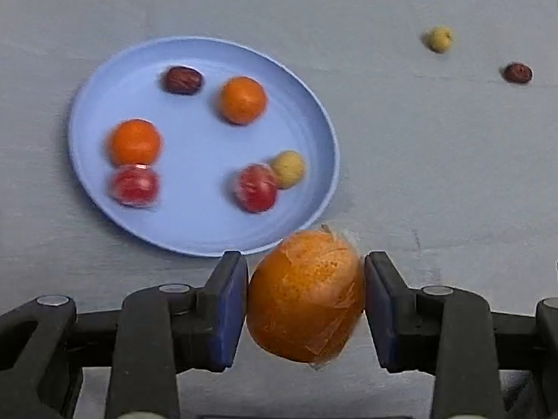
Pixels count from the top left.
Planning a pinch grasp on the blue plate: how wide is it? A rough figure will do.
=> 8 inches.
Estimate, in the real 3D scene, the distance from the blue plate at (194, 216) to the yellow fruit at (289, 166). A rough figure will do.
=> 3 inches.
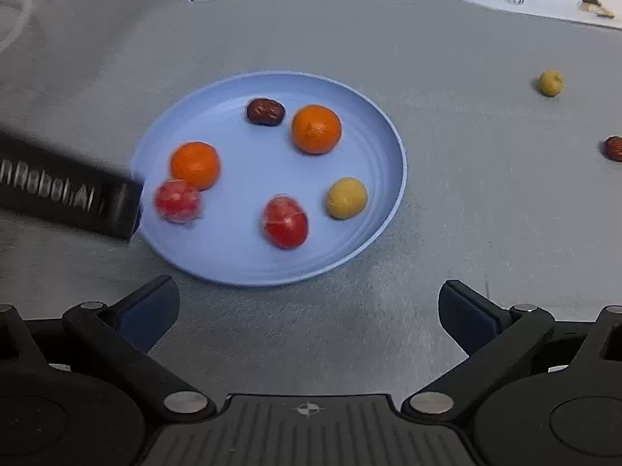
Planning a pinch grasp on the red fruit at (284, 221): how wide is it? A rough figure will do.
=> 1 inch.
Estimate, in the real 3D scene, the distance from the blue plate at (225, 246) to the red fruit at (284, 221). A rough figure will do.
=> 2 inches.
